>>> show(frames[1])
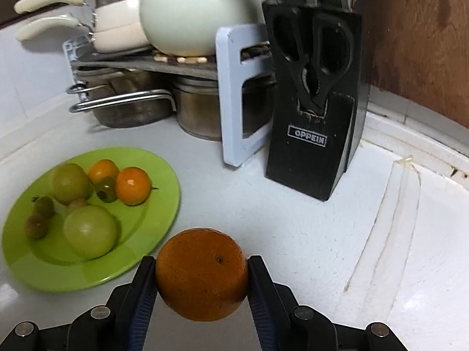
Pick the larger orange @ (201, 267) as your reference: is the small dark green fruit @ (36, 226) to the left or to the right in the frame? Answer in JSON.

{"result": "left"}

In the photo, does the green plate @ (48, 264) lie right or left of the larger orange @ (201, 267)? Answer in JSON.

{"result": "left"}

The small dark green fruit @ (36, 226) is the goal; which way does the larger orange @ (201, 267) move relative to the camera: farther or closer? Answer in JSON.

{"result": "farther"}

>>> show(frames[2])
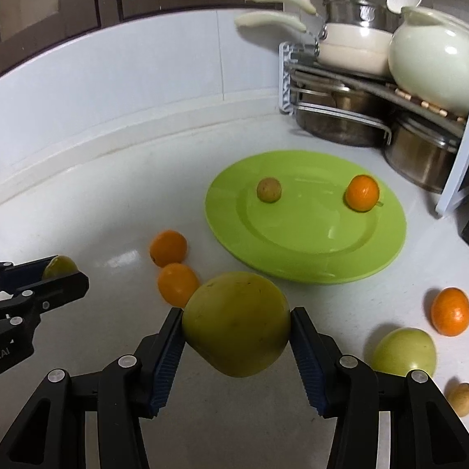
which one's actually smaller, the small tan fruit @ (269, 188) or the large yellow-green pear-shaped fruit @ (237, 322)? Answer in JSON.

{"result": "small tan fruit"}

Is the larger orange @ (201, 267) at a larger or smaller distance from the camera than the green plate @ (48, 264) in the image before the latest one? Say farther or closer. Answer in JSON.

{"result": "closer"}

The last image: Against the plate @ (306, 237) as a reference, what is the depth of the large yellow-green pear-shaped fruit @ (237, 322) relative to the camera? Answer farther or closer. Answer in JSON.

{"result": "closer"}

